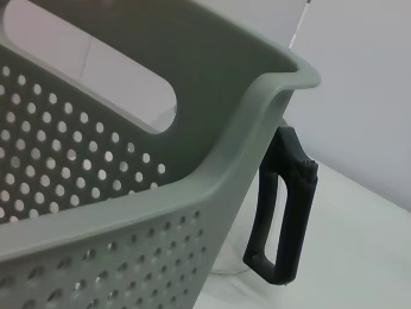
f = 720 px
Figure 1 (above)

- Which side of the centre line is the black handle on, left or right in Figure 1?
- Right.
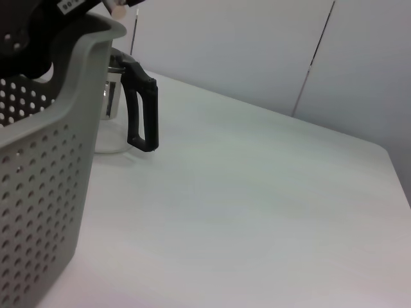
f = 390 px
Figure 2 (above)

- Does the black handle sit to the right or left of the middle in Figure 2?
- Left.
